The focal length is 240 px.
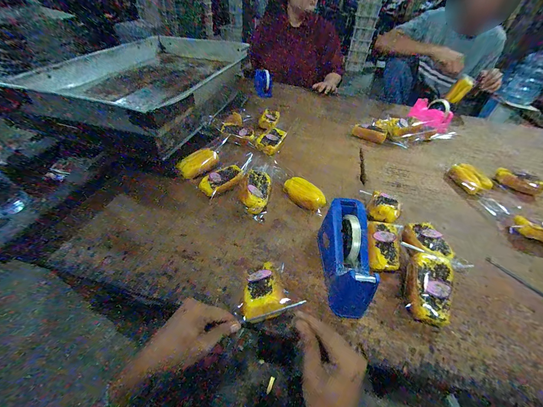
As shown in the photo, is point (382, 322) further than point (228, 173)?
No

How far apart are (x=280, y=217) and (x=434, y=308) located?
33.8cm

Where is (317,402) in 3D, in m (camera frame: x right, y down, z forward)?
(0.059, 0.255, 0.305)

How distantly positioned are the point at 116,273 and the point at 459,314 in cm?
63.6

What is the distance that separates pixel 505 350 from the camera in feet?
1.289

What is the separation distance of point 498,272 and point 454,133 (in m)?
0.702

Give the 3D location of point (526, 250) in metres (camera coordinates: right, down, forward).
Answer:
(0.581, 0.107, 0.541)

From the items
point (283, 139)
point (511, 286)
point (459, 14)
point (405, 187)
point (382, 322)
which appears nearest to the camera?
point (382, 322)

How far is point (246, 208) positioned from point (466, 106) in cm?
122.1

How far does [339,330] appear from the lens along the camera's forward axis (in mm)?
399

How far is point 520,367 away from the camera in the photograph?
1.227 ft

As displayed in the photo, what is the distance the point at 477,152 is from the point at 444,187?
1.165 ft

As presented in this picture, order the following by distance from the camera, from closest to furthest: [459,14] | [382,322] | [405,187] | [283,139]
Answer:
[382,322], [405,187], [283,139], [459,14]

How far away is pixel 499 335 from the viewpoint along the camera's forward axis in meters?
0.409

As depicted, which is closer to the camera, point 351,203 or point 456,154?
point 351,203

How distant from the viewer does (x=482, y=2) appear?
1.018 m

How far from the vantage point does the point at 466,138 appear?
981 millimetres

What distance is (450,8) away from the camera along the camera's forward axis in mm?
1060

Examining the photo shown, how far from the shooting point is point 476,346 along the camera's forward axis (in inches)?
15.52

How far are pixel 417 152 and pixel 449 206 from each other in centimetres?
28.5

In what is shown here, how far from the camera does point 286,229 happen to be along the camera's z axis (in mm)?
545

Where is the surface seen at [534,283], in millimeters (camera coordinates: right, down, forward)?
(540, 164, 488)

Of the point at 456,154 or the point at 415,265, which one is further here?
the point at 456,154
